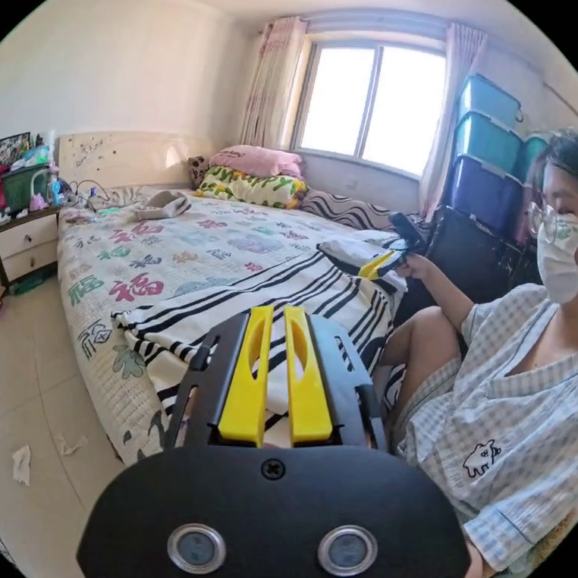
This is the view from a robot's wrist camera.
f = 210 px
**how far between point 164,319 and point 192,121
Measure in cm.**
roughly 256.3 centimetres

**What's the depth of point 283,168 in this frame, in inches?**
About 66.0 inches from the camera.

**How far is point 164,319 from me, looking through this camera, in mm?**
273 millimetres from the camera.

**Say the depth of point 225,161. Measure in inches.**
68.5 inches, roughly.

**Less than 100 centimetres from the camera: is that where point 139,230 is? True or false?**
True

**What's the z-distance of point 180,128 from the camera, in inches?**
It's about 67.2 inches away.

